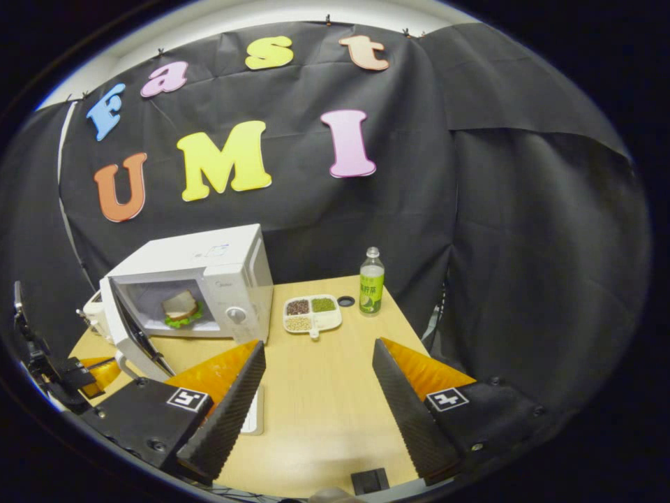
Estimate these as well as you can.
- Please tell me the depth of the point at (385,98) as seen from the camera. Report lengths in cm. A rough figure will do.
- 64 cm
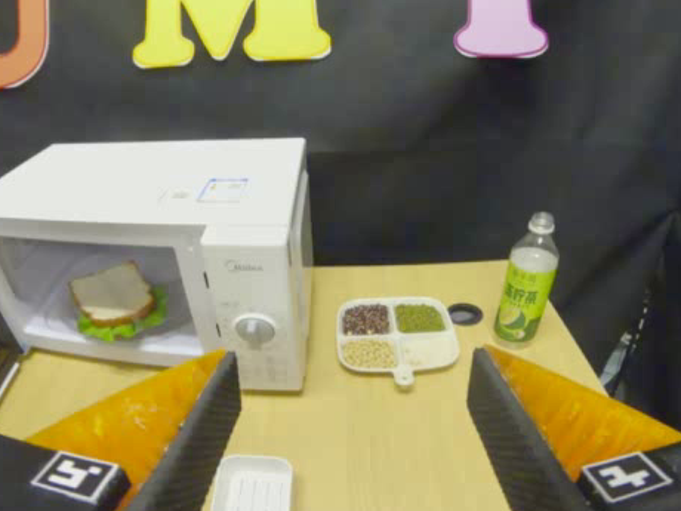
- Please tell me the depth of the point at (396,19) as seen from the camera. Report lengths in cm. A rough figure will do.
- 69 cm
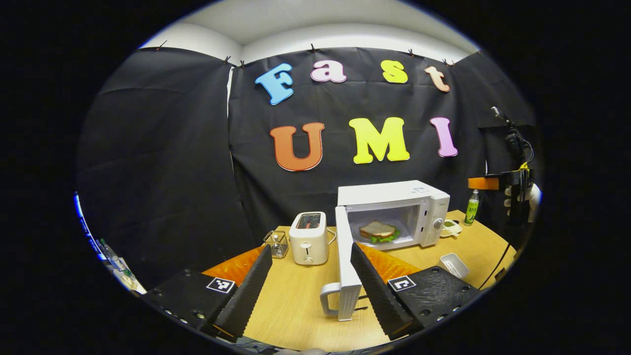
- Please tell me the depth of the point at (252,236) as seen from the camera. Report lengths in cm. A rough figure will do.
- 89 cm
